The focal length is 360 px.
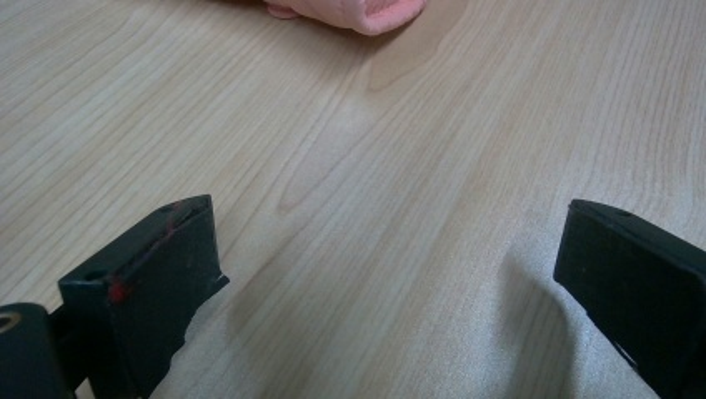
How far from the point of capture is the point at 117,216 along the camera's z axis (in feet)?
0.394

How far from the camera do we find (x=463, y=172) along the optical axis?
12.0 cm

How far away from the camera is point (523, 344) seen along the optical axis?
0.093 m

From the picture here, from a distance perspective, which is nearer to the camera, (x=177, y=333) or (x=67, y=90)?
(x=177, y=333)

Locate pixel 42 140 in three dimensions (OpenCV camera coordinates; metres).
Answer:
(-0.121, -0.023, 0.139)

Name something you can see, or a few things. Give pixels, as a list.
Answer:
- pink glove (358, 12)

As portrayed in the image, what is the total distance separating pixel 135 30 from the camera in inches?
6.70

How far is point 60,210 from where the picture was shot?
4.83 inches

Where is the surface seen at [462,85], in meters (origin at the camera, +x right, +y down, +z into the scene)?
(0.042, -0.044, 0.139)

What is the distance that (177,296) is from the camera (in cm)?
7.5

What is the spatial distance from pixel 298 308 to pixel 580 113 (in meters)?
0.118

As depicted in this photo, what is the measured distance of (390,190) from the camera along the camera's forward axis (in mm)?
118

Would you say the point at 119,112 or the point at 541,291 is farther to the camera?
the point at 119,112

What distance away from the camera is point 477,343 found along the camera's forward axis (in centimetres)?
9.4

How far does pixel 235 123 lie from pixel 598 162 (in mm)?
128

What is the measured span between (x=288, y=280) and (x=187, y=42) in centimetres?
12.5

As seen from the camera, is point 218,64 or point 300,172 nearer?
point 300,172
